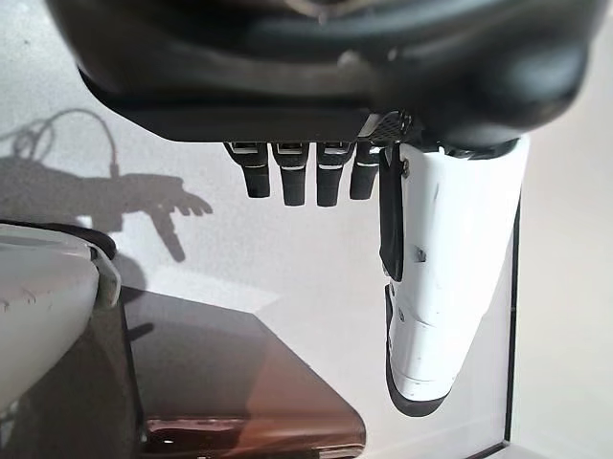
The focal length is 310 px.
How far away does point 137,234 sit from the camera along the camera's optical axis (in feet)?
1.90

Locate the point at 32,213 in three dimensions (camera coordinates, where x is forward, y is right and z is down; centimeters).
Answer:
(49.3, -44.6, -1.7)

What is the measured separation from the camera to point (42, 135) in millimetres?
498

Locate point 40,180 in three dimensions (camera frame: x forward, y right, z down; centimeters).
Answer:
(49.8, -43.7, -7.1)

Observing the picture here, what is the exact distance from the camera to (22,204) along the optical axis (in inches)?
19.12

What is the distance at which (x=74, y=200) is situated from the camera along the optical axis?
1.720ft

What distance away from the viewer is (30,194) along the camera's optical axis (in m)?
0.49

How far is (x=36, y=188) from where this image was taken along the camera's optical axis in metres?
0.49

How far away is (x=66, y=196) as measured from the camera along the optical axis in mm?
518

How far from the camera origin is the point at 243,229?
2.310ft

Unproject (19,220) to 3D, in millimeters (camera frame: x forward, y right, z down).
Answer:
(484, -457, -6)

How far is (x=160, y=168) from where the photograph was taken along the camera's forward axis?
1.969ft
